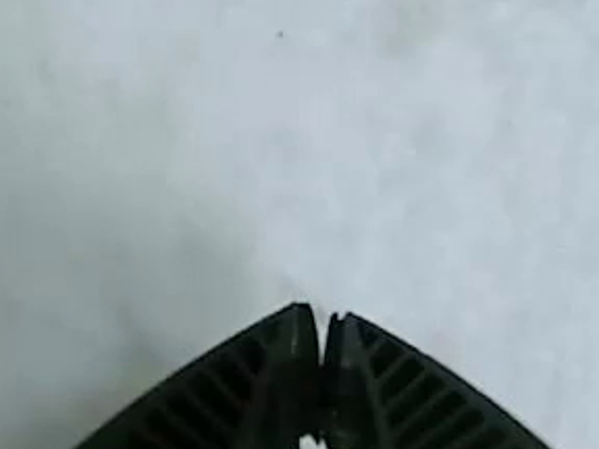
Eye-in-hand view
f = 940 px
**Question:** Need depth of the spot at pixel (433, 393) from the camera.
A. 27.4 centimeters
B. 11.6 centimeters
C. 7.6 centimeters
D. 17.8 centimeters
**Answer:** B.

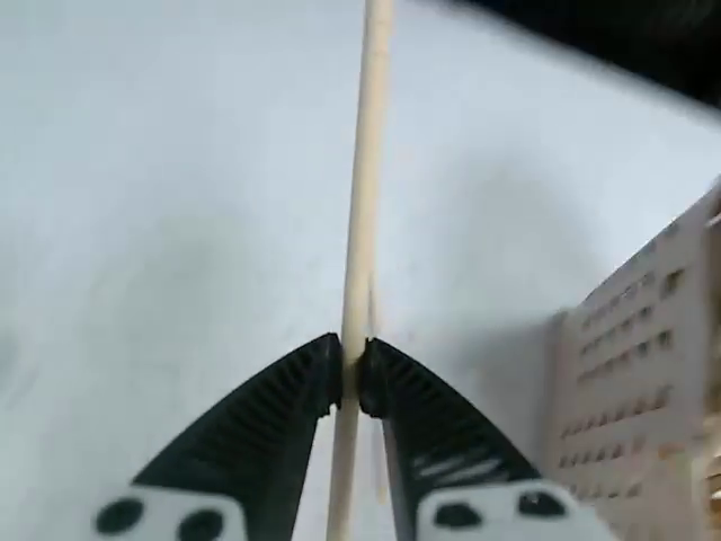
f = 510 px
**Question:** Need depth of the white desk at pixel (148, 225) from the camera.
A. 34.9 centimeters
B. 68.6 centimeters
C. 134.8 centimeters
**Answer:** A.

